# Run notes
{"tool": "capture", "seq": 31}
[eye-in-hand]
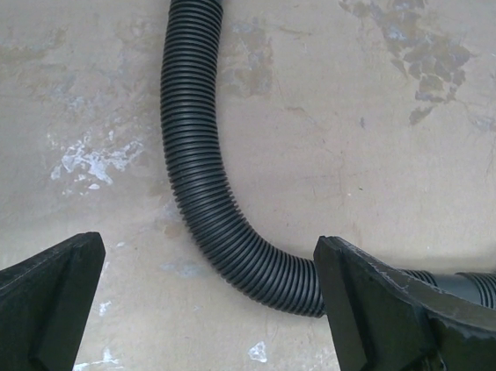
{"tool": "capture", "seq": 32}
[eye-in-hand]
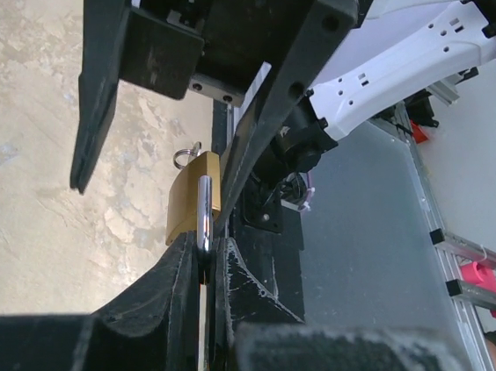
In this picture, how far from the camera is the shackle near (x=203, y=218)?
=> 5.9in
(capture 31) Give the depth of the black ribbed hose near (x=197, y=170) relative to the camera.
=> 11.5in
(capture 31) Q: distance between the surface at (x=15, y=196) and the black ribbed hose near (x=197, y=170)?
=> 5.9in
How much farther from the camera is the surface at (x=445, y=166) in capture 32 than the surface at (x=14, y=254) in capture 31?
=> 93.7in
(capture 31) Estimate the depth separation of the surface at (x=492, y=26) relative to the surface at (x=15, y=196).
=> 5.5in
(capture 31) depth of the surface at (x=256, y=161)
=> 13.7in
